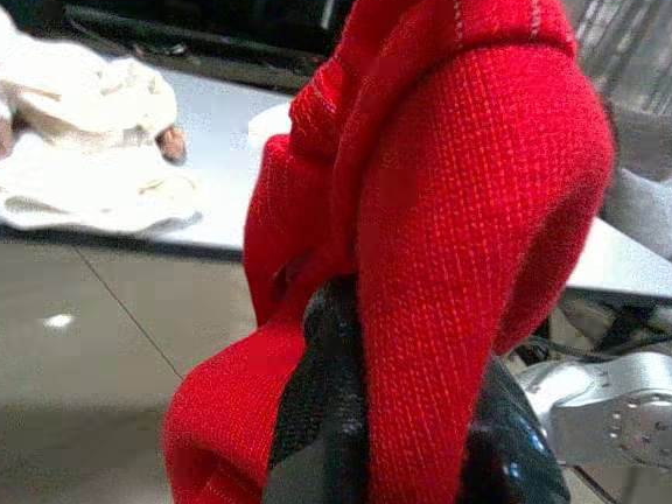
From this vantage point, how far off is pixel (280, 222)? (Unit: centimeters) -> roughly 11.6 centimetres
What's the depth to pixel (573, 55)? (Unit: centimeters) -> roughly 5.7 centimetres
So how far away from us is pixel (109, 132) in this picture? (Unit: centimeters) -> roughly 43.6 centimetres
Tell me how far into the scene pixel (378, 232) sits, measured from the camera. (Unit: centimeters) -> roughly 6.0 centimetres
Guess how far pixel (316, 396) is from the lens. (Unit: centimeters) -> roughly 6.0 centimetres
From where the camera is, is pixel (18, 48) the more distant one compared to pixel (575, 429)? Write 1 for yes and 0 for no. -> 1
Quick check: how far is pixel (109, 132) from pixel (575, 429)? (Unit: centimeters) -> roughly 44.5 centimetres
